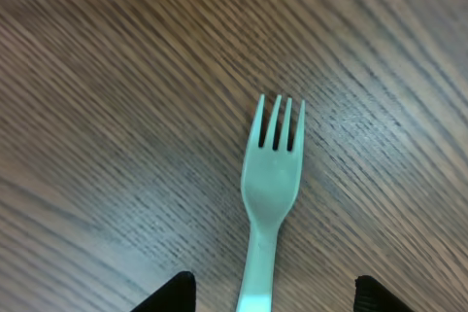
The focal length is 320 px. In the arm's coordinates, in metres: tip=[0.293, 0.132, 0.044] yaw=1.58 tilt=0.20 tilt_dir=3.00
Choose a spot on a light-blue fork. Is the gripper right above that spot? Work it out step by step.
Light-blue fork: at (273, 165)
Spot straight below the gripper: (272, 223)
Gap right in the image ≈ 0.000 m
Gap up in the image ≈ 0.026 m
Image right, in the arm's axes = (cos(yaw), sin(yaw)) = (cos(1.58), sin(1.58)) = (-0.009, 1.000)
Image up, in the arm's axes = (-sin(yaw), cos(yaw)) = (-1.000, -0.009)
Move = gap right · image right + gap up · image up = 0.000 · (-0.009, 1.000) + 0.026 · (-1.000, -0.009) = (-0.026, 0.000) m
Target = tip + move = (0.293, 0.132) + (-0.026, 0.000) = (0.267, 0.132) m
Length of the move = √((-0.026)² + 0.000²) = 0.026 m
Lined up (within 0.02 m)? 0.026 ≥ 0.02, so no
